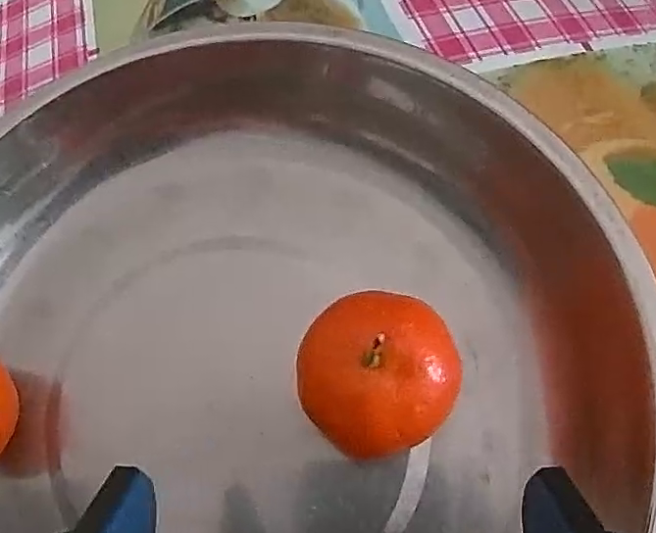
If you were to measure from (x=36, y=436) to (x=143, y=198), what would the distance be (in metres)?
0.09

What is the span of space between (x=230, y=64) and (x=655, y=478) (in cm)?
16.8

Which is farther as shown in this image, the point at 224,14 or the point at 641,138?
the point at 224,14

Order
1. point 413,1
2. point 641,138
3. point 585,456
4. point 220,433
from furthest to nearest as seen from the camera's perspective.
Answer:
point 413,1 → point 641,138 → point 220,433 → point 585,456

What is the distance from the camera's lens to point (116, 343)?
17.7 centimetres

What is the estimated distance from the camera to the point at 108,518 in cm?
8.6

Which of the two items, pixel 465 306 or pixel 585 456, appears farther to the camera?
pixel 465 306

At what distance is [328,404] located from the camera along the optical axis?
0.447ft

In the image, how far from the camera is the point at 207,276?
7.19 inches

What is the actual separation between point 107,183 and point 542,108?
15.2 centimetres

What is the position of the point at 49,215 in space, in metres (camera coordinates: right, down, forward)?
(-0.094, -0.019, 0.188)

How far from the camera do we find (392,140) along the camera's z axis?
0.599ft

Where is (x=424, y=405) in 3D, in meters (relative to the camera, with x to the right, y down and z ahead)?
(0.022, 0.031, 0.133)

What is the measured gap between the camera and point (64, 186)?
0.19m

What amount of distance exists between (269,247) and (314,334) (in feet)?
0.16

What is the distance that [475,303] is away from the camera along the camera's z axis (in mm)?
170

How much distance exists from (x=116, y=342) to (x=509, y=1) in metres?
0.20

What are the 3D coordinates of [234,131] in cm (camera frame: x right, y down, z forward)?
(-3.0, -4.5, 19.3)

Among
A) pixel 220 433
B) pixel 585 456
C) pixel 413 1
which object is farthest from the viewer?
pixel 413 1

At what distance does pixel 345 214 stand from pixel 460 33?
90mm

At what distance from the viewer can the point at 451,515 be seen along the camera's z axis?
0.15 meters

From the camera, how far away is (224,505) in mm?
156

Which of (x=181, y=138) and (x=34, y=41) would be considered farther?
(x=34, y=41)
